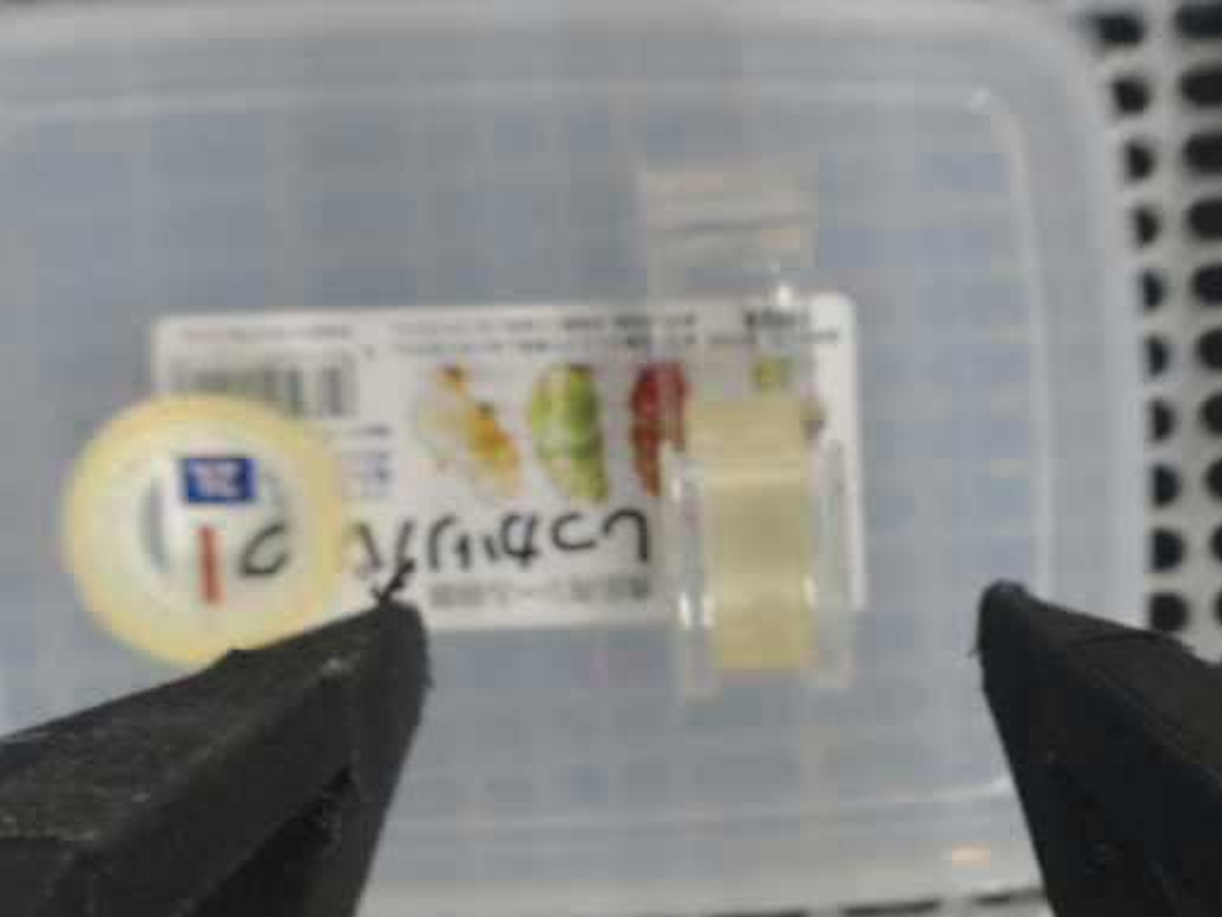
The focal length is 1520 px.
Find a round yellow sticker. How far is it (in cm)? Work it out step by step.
Pixel: (201, 512)
Edge pixels: (63, 530), (342, 530)
Size in pixels = 342 - 63 = 279 px
True size ≈ 4.3 cm
Distance from the camera = focal length * true size / size in pixels = 1520 * 4.3 / 279 = 23.4 cm
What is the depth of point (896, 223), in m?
0.256
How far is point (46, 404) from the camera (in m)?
0.253
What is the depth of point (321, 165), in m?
0.254
